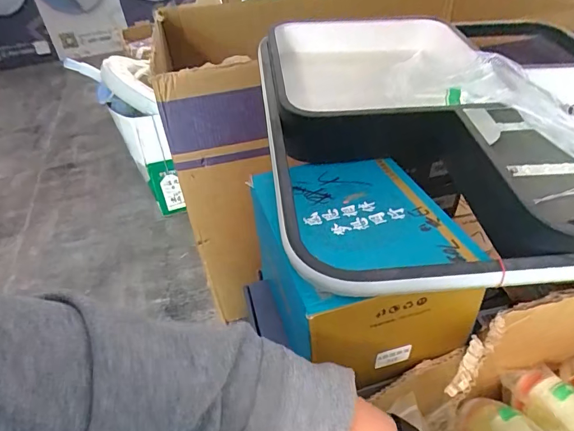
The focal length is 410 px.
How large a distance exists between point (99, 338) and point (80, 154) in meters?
2.632

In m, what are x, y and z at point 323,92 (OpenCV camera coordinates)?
(0.064, -0.218, 0.722)

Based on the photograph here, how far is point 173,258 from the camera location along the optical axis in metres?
1.364

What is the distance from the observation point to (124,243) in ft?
5.231

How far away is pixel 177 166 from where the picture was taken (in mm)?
822

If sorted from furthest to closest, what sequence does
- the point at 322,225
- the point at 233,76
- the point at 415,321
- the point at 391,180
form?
the point at 233,76, the point at 391,180, the point at 322,225, the point at 415,321

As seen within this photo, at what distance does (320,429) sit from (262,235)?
24.8 cm

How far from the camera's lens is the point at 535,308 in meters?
0.395

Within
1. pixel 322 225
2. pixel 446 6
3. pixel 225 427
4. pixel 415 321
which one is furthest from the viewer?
pixel 446 6

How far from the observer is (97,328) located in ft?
0.708

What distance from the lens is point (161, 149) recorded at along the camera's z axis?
1.457 m

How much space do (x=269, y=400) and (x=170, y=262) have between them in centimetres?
116.7

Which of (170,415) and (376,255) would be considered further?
(376,255)

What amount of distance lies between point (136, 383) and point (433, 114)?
0.384 meters

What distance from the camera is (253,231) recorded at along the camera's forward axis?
3.029ft

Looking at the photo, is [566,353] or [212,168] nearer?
[566,353]

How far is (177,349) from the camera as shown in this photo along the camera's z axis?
24.0cm

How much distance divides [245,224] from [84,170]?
1.674m

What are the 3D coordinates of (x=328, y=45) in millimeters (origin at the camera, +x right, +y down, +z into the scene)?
(69, -286, 686)

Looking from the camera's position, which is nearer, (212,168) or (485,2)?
(212,168)

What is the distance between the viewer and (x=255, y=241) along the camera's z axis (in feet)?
3.083

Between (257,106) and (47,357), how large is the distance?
62.9 centimetres

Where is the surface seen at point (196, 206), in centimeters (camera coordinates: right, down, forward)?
(-19.7, -2.0, 89.0)
